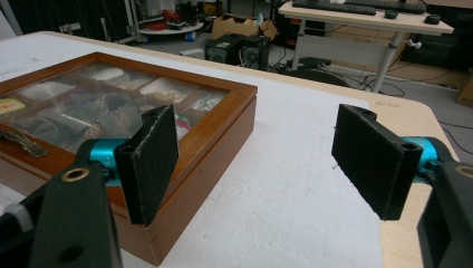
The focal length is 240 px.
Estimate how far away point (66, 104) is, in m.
0.255
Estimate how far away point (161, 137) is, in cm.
9.3
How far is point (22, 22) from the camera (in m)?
1.653
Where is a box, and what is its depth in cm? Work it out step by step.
Location: (229, 24)
Opposite edges: (213, 26), (275, 27)
Apparent size = √((275 − 213)² + (27 − 26)²) = 62 px
Physical size ≈ 63.9 cm
Distance = focal length × physical size / apparent size = 240 × 63.9 / 62 = 247.4 cm
